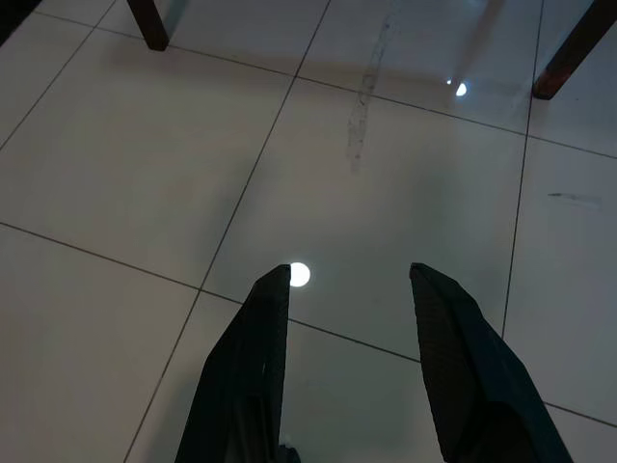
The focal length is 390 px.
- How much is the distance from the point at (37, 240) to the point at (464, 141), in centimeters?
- 93.7 cm.
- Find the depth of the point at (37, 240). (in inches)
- 31.9 in.
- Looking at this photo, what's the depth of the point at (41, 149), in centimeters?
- 88.1 cm.
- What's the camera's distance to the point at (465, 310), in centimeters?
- 8.4 cm.
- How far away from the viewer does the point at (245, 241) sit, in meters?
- 0.788 m.
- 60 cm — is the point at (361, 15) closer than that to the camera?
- No.
